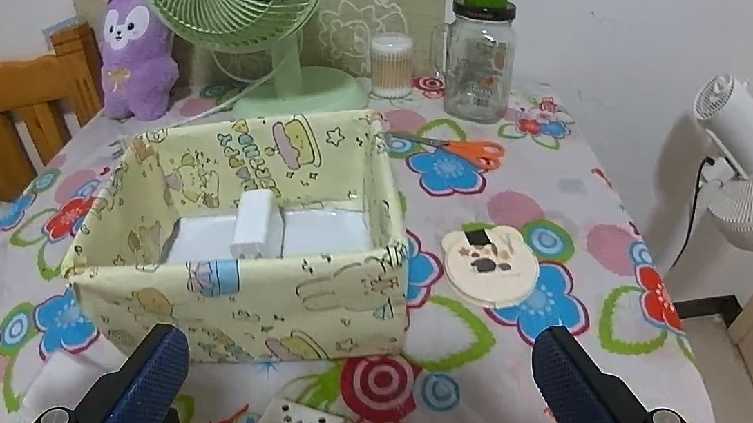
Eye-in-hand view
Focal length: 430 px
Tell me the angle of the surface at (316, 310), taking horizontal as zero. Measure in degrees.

90

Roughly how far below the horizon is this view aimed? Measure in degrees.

41

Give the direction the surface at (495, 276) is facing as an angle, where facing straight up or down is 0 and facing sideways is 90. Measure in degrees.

2

